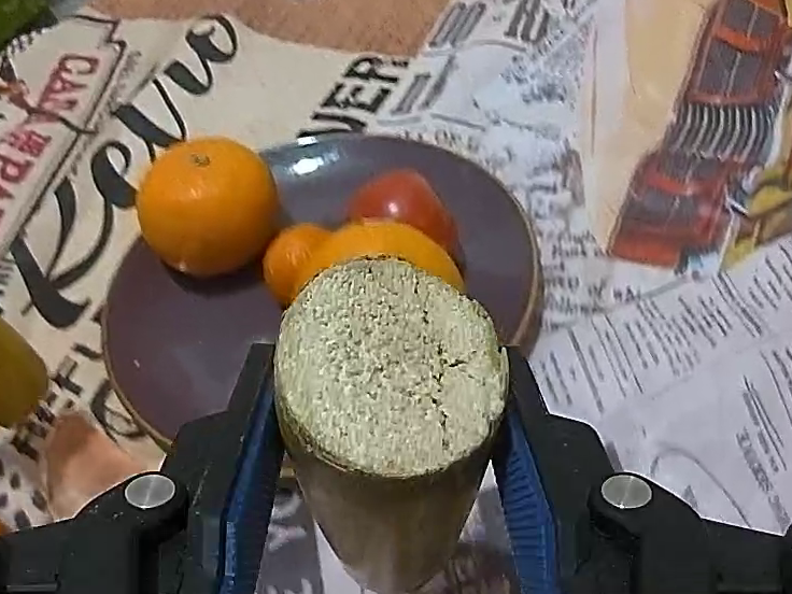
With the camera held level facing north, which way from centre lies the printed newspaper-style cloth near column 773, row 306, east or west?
east
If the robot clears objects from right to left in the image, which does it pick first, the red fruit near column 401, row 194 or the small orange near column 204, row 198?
the red fruit
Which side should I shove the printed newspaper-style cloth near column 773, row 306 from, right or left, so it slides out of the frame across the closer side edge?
left
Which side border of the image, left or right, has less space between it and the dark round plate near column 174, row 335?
left
